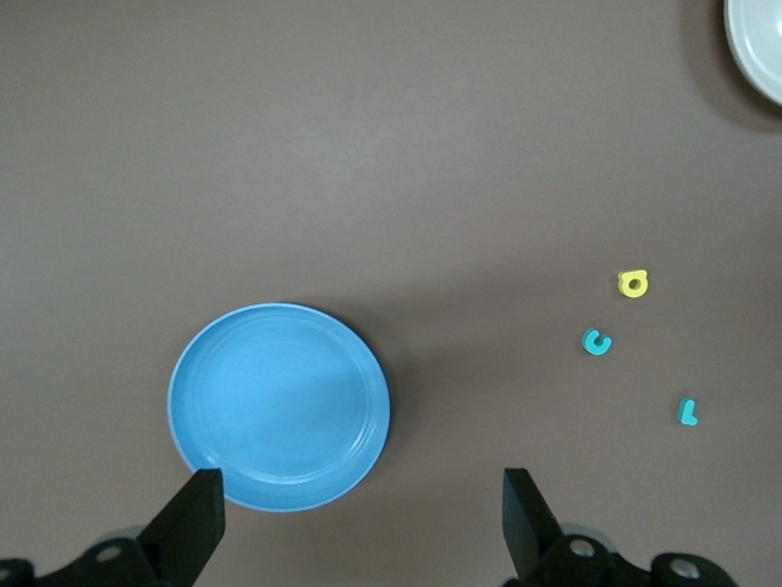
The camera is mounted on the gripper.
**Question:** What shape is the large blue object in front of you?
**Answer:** It is round.

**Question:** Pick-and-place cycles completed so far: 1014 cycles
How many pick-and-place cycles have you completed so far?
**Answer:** I have completed 1014 pick-and-place cycles so far.

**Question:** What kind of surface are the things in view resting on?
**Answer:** A plain grey-brown surface

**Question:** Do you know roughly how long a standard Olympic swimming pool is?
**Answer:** A standard Olympic swimming pool is 50 metres long.

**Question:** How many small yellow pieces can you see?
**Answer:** There is one small yellow piece.

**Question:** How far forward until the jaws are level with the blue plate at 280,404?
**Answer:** 273 millimetres

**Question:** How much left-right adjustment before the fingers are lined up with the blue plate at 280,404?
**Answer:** 97 millimetres left

